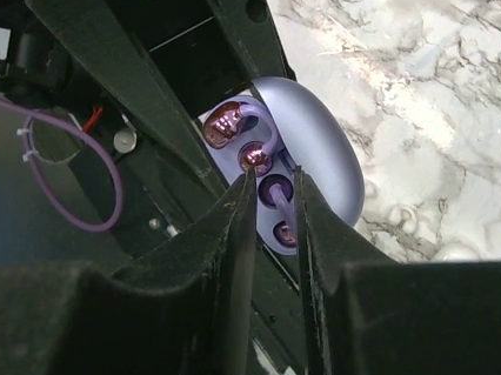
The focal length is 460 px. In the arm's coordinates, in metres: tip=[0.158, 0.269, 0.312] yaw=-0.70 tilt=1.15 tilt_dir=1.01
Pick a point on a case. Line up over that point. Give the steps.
Case: at (320, 138)
Where the gripper would land: (290, 188)
Error right in the image ≈ 0.014 m
Error up in the image ≈ 0.014 m
Image right, in the arm's axes = (cos(yaw), sin(yaw)) = (cos(-0.70), sin(-0.70)) = (0.765, -0.644)
Image up, in the arm's axes = (-sin(yaw), cos(yaw)) = (0.644, 0.765)
Move = error right × image right + error up × image up = 0.014 × (0.765, -0.644) + 0.014 × (0.644, 0.765) = (0.020, 0.002) m
Goal = tip + move = (0.158, 0.269) + (0.020, 0.002) = (0.178, 0.271) m
Length of the move = √(0.020² + 0.002²) = 0.02010 m
Lined up to begin with (within 0.02 m)? 0.02010 ≥ 0.02, so no
